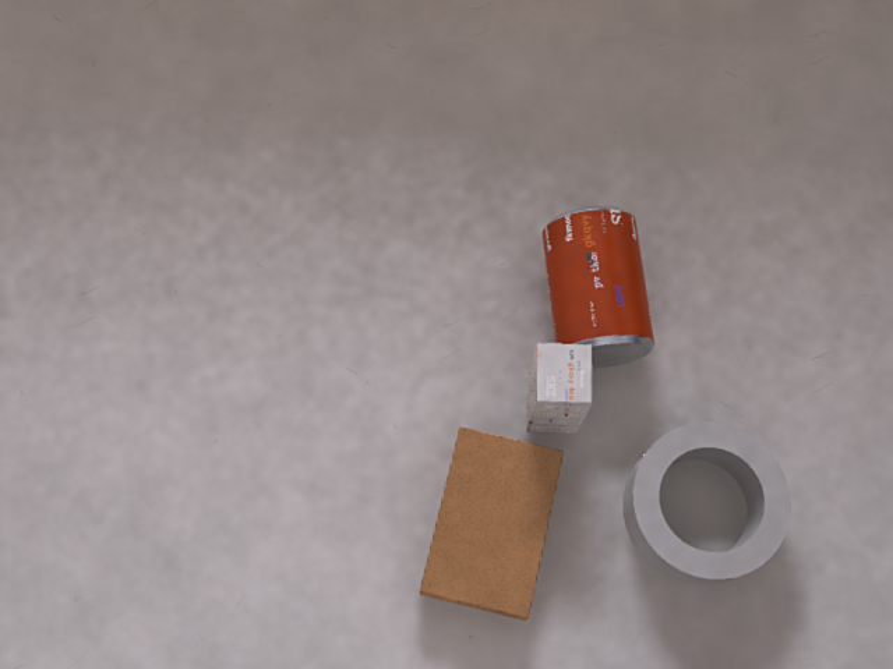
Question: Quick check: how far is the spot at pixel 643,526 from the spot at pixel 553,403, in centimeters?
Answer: 11.3

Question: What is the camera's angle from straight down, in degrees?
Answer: 17

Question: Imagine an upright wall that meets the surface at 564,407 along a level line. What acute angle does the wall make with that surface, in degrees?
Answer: 2

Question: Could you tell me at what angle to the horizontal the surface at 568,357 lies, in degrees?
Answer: 0

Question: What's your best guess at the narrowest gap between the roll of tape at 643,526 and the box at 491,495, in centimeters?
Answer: 5.3

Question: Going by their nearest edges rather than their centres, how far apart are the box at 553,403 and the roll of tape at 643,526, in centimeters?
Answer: 5.1

